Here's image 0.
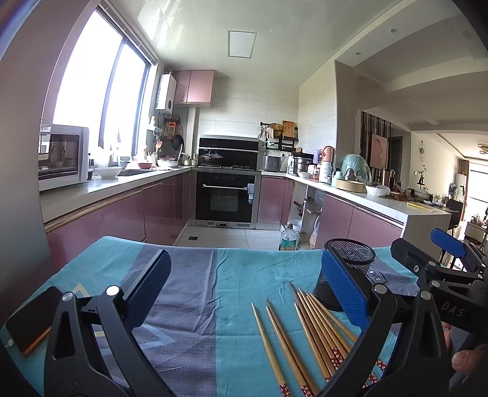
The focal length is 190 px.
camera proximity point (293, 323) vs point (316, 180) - Point (293, 323).
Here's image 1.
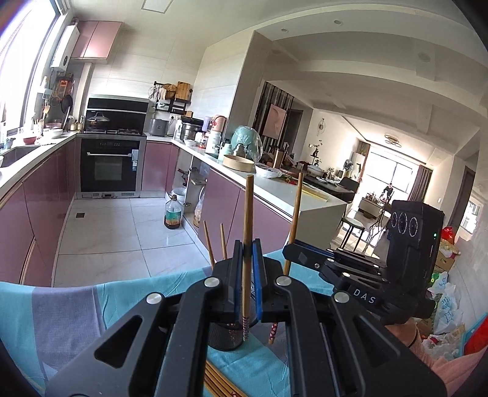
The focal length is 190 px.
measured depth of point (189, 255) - 5 ft.
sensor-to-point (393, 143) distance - 12 ft.
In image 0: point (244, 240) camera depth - 7 ft.
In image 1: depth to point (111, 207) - 6 ft.
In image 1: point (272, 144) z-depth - 12 ft.
